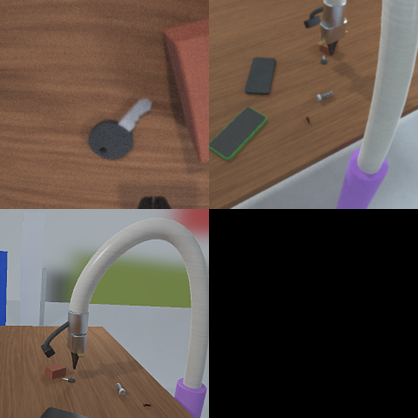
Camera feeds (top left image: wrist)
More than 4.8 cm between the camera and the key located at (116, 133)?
Yes
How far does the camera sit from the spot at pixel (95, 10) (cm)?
8.5
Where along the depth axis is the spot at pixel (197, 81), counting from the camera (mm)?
67
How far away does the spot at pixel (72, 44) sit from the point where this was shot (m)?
0.092
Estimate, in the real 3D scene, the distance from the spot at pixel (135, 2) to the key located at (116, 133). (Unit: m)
0.060
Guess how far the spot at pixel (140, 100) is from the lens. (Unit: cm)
10.0
